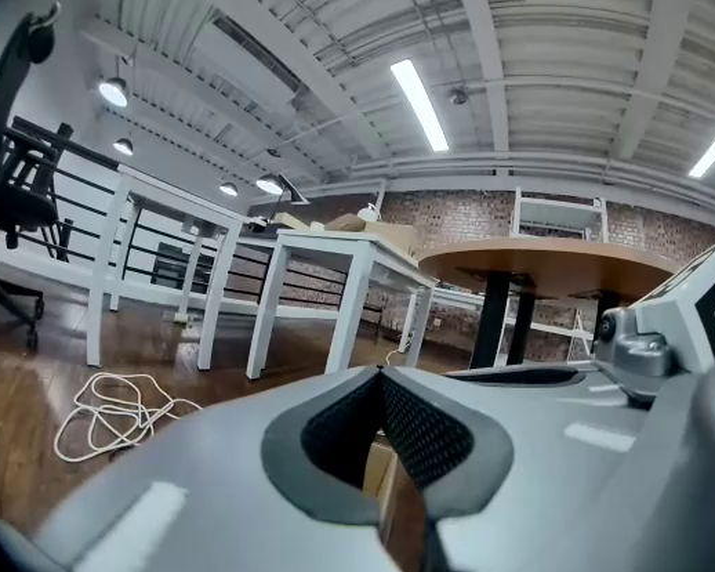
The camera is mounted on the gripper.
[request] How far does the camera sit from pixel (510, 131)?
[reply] 72.7 inches
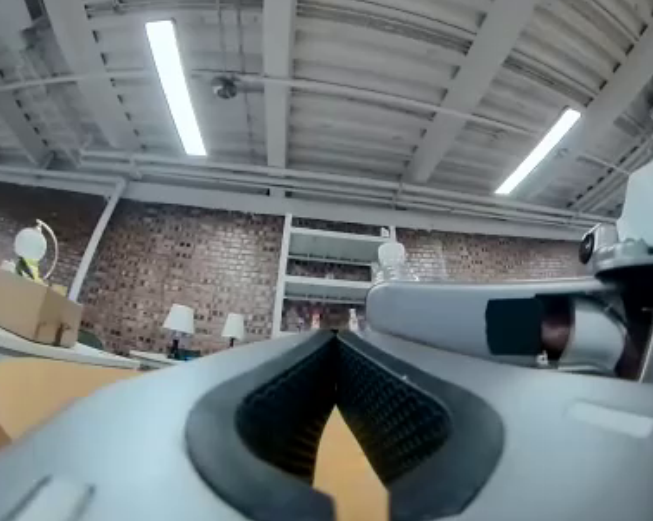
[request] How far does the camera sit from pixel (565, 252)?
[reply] 137.0 inches
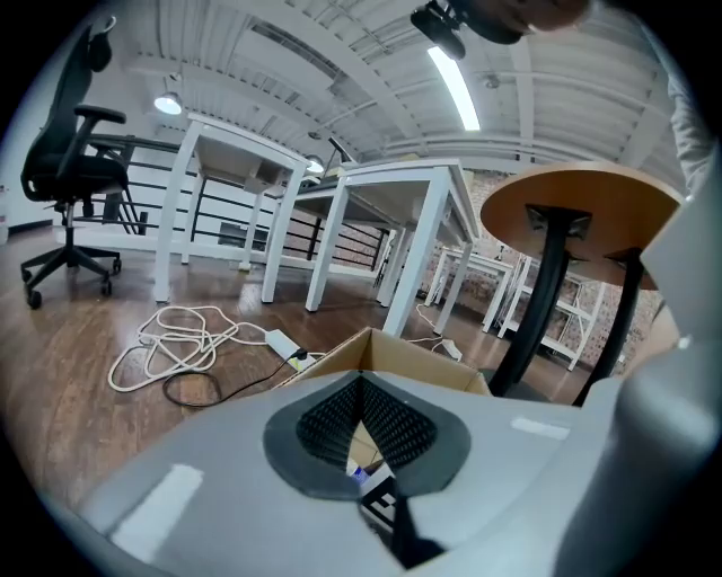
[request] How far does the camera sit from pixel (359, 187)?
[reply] 29.7 inches
